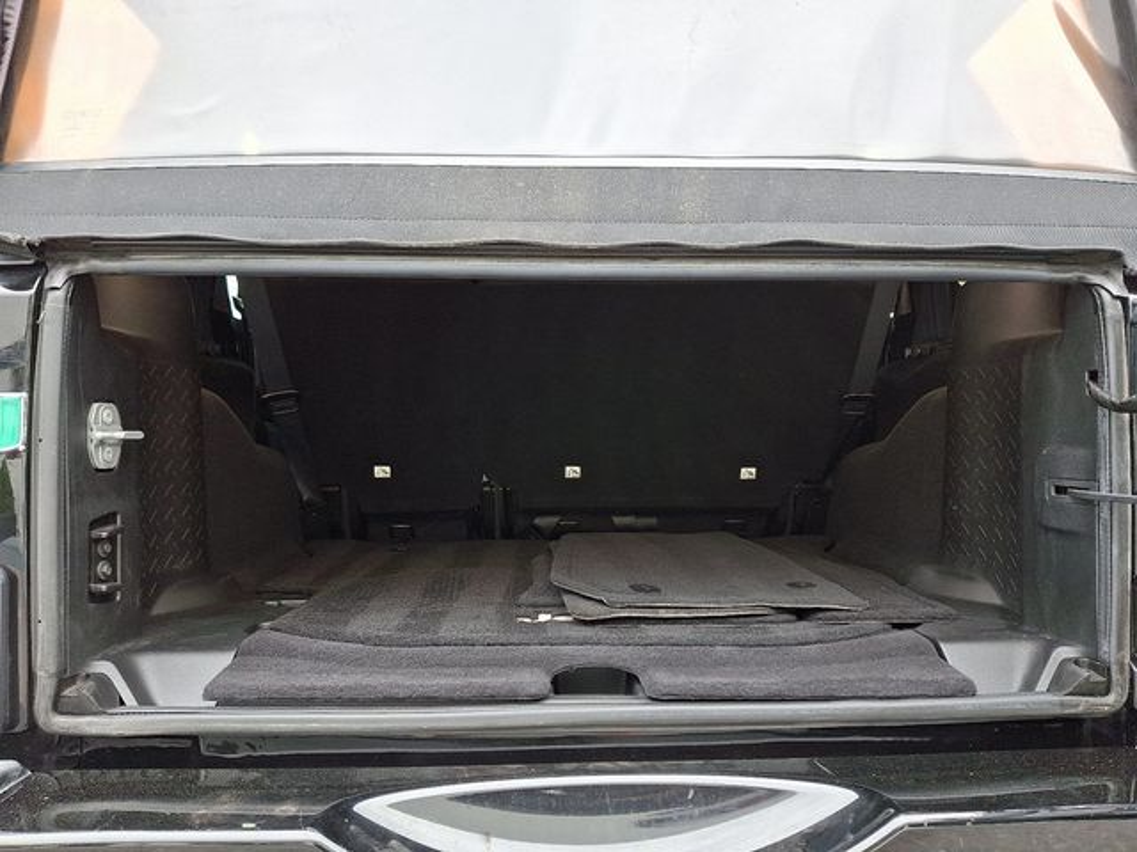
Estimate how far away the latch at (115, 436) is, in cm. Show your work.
Opposite edges: (110, 402), (110, 471)
Physical size ≈ 8.1 cm
Size in pixels = 471 − 402 = 69 px
Focal length ≈ 820 px
Distance = focal length × physical size ÷ size in pixels = 820 × 8.1 ÷ 69 = 96.3 cm
